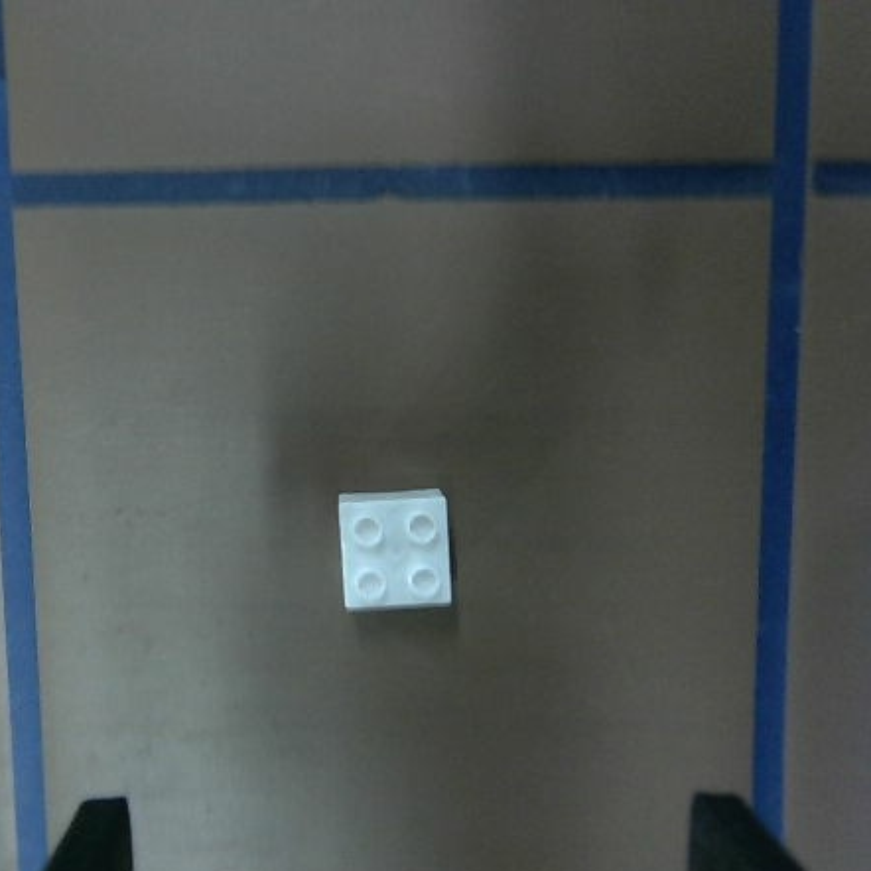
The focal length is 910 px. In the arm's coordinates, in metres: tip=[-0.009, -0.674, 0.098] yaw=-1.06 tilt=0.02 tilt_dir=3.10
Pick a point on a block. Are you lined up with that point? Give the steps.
Block: at (393, 533)
Where the gripper would land: (390, 626)
Gap right in the picture ≈ 0.001 m
Gap up in the picture ≈ 0.028 m
Picture right, in the arm's axes = (cos(yaw), sin(yaw)) = (cos(-1.06), sin(-1.06)) = (0.489, -0.872)
Picture up, in the arm's axes = (-sin(yaw), cos(yaw)) = (0.872, 0.489)
Move = gap right × picture right + gap up × picture up = 0.001 × (0.489, -0.872) + 0.028 × (0.872, 0.489) = (0.025, 0.013) m
Goal = tip + move = (-0.009, -0.674) + (0.025, 0.013) = (0.016, -0.661) m
Distance to move = √(0.025² + 0.013²) = 0.028 m
Lined up (within 0.02 m)? 0.028 ≥ 0.02, so no
